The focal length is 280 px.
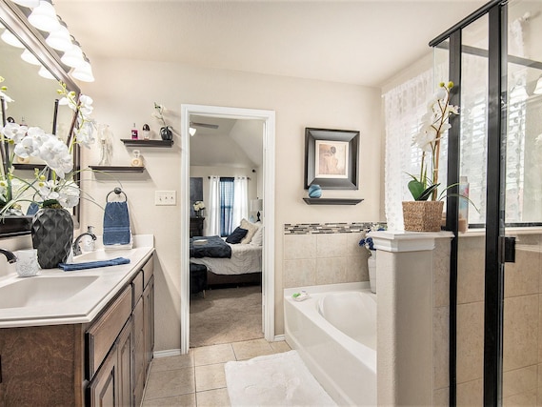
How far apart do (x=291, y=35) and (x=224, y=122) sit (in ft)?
10.6

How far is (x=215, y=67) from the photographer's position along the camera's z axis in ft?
7.86

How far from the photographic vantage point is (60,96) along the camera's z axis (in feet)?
5.73

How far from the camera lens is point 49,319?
74 cm

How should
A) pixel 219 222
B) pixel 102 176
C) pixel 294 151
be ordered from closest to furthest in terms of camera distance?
pixel 102 176
pixel 294 151
pixel 219 222

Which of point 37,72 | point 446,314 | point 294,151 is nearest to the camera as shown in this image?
point 446,314

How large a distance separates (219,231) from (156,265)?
457cm

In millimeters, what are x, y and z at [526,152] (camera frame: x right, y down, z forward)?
(970, -196, 1072)

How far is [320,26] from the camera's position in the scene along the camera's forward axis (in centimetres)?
185

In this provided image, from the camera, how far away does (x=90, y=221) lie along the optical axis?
2176 mm

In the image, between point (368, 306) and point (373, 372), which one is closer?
point (373, 372)

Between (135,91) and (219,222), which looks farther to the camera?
(219,222)

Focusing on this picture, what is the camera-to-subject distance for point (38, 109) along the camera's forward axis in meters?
1.51

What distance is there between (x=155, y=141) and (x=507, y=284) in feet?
7.63

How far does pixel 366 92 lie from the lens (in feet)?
9.25

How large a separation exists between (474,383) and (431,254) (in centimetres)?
56

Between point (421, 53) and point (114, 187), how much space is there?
2.68m

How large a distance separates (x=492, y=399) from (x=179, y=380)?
1.83 metres

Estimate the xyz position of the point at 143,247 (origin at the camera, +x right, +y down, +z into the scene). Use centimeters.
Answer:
(-104, 36, 222)

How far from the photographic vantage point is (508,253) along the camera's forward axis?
3.52 ft

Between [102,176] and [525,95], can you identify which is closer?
[525,95]

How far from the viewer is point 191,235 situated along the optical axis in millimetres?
6499

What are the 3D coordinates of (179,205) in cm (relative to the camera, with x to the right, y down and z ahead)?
(-79, 2, 233)
